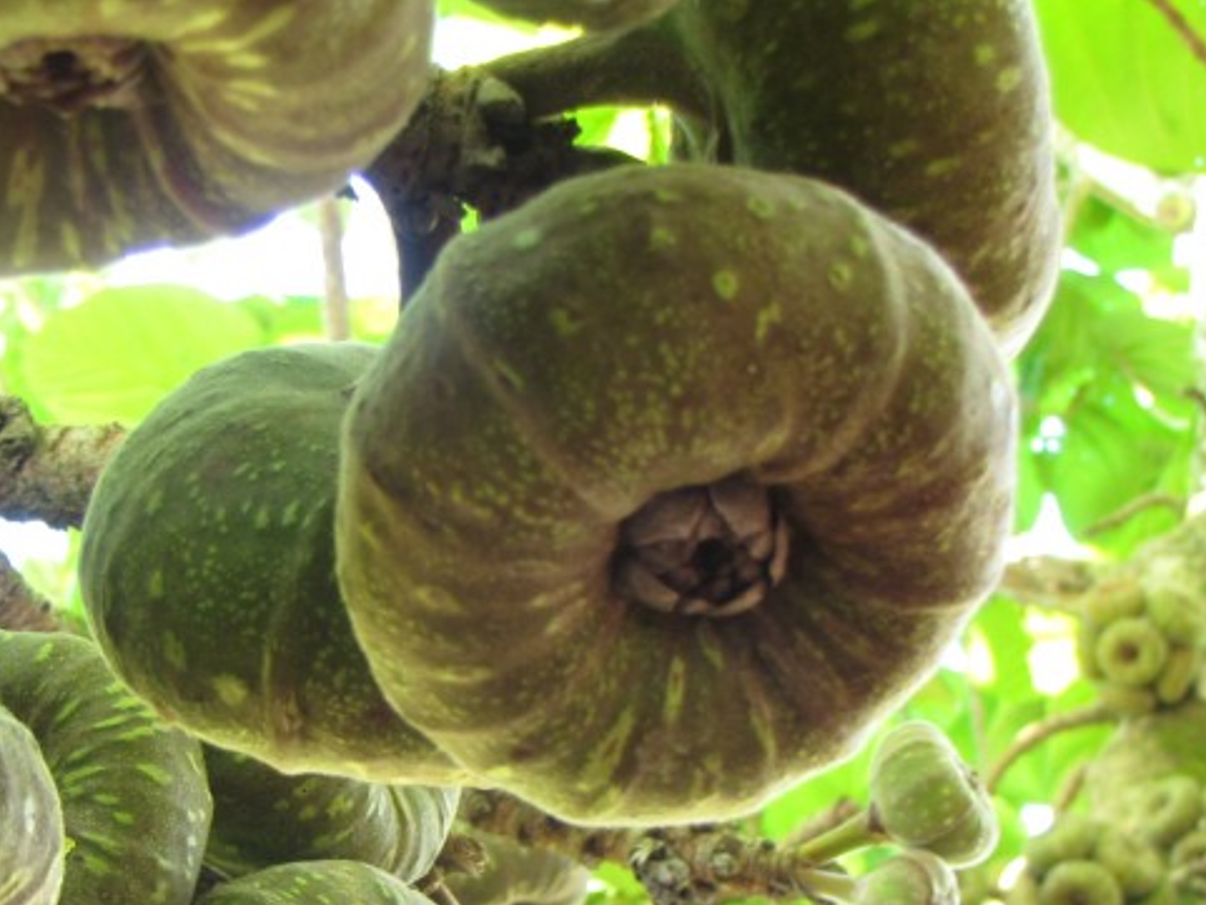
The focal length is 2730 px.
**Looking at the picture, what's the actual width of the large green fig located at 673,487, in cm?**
Just about 6.2 cm.

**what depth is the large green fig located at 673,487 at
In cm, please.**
About 24.7 cm.

